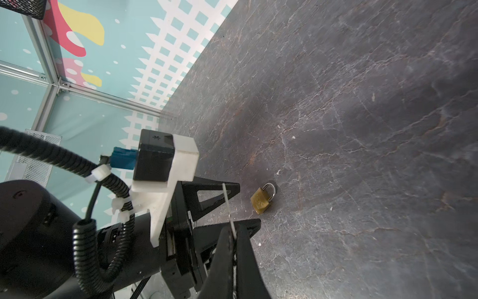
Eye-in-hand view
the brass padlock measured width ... 0.024 m.
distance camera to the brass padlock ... 0.225 m.
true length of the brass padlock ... 0.040 m.
